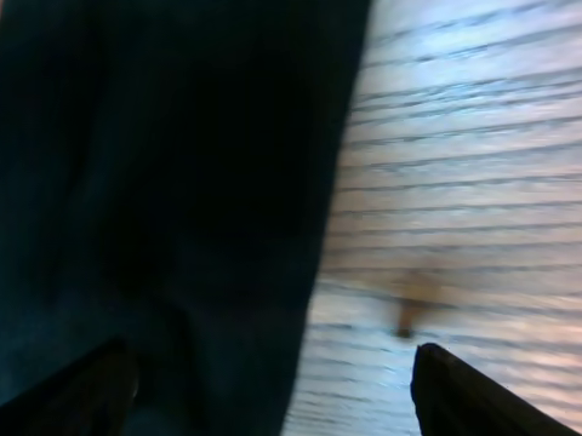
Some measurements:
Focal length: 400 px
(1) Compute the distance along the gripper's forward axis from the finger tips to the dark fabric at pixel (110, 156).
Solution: Approximately 1.0 in.
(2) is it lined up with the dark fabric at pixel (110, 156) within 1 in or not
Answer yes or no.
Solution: No.
